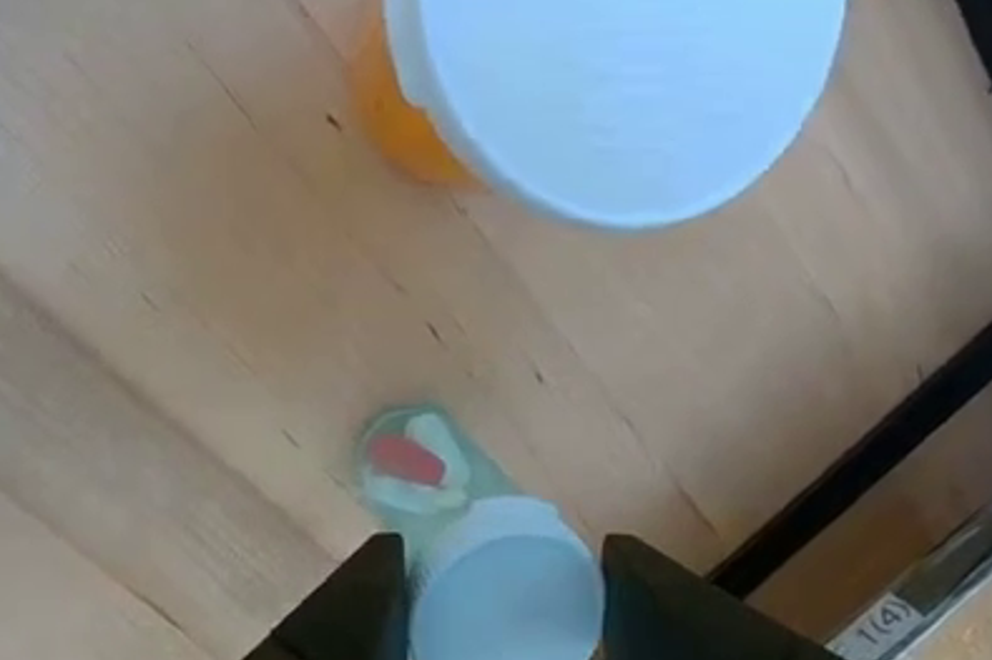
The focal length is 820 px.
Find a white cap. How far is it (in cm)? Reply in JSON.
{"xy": [614, 91], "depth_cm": 7.7}
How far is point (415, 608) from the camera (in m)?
0.099
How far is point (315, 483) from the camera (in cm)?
15.6
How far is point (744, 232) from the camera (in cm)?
15.8
